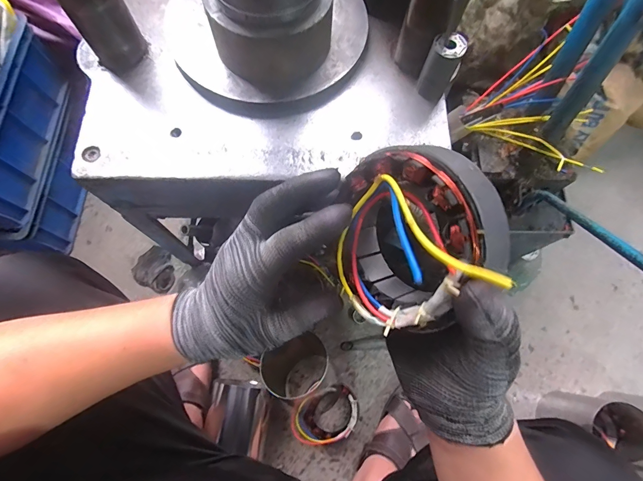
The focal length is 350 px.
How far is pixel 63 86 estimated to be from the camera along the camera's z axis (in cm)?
79.2

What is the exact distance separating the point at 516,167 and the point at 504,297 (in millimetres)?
399

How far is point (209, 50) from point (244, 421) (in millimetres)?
619

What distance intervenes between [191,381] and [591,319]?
3.006 feet

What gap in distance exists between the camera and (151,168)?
42.4 cm

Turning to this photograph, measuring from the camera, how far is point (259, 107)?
1.452 ft

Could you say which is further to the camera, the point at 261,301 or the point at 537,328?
the point at 537,328

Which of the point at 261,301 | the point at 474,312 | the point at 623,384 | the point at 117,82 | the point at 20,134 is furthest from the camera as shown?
the point at 623,384

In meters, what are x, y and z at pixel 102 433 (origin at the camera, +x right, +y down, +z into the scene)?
(-0.240, 0.212, 0.384)

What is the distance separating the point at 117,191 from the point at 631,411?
3.164 ft

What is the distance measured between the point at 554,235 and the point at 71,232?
103.2 centimetres

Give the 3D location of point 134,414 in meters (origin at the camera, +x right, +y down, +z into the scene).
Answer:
(-0.216, 0.201, 0.403)

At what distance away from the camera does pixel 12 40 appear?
66.1cm

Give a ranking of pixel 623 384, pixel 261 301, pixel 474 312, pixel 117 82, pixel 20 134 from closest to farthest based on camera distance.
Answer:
pixel 474 312, pixel 261 301, pixel 117 82, pixel 20 134, pixel 623 384

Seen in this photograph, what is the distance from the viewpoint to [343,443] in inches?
28.78

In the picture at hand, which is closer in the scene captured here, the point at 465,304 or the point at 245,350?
the point at 465,304

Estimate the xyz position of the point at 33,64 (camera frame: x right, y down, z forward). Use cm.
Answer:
(-58.3, -35.8, 70.9)

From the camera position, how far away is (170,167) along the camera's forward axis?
424mm

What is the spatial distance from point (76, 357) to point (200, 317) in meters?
0.101

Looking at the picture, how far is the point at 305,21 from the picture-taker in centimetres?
37.9

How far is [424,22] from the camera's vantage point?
405 millimetres

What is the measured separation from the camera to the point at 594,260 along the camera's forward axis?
0.865m

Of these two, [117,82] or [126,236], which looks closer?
[117,82]
